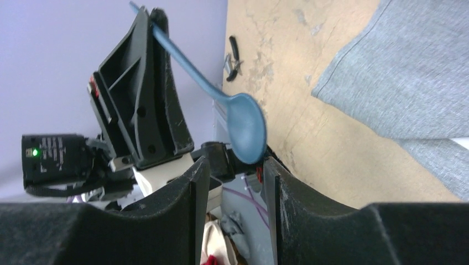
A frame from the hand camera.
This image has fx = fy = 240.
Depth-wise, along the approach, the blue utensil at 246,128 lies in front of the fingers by 0.5 inches.
